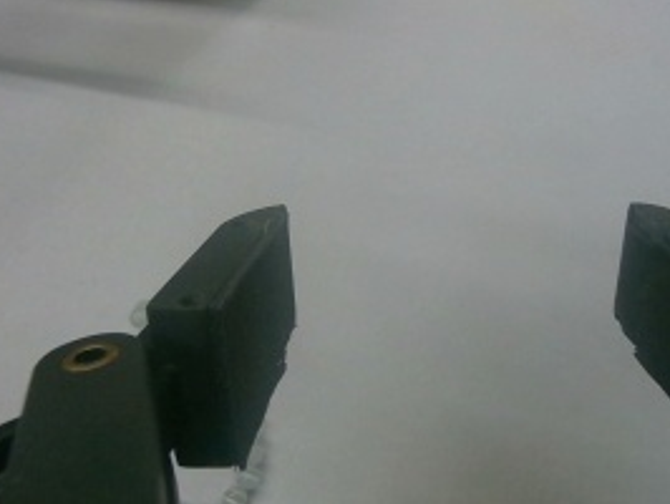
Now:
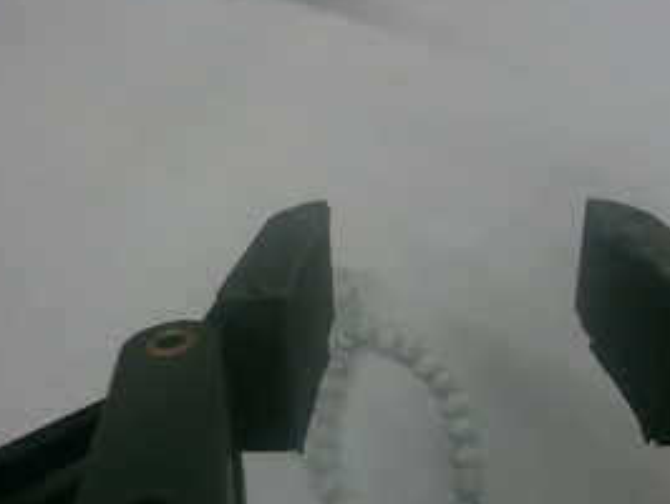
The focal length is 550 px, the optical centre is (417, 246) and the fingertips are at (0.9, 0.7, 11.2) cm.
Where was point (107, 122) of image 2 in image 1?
out of view
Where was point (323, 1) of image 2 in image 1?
[152, 92]
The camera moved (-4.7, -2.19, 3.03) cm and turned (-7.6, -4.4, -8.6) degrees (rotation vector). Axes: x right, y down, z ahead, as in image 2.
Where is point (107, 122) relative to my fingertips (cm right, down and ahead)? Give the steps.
In image 1: out of view, so can't triangulate
Estimated depth: about 17.7 cm
Right of the camera = (x - centre x) * depth / focal length = (107 - 417) * 17.7 / 550 = -10.0 cm
Down from the camera = (y - centre y) * depth / focal length = (122 - 246) * 17.7 / 550 = -4.0 cm
From the fingertips = (right, down, depth) - fingertips = (-10.0, -4.0, 17.7) - (0.9, 0.7, 11.2) = (-10.9, -4.7, 6.5) cm
Between the fingers? no
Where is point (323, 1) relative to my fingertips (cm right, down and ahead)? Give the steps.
In image 1: (152, 92)
Lens distortion: small
Without the rotation = (152, 92) rotated by (7.6, 4.4, 8.6) degrees = (222, -20)
Parallax in x = 222 - 323 = -101 px
Pixels from centre = 222 - 417 = -195 px
Depth = (focal length * move right - pixels from centre * move ahead) / parallax = (550 * (-4.7) - (-195) * 3.03) / (-101) = (-2585 - (-590.85)) / (-101) = -1994.15 / (-101) = 19.7 cm
Right of the camera = (x - centre x) * depth / focal length = (323 - 417) * 19.7 / 550 = -3.4 cm
Down from the camera = (y - centre y) * depth / focal length = (1 - 246) * 19.7 / 550 = -8.8 cm
From the fingertips = (right, down, depth) - fingertips = (-3.4, -8.8, 19.7) - (0.9, 0.7, 11.2) = (-4.3, -9.5, 8.5) cm
Between the fingers? no
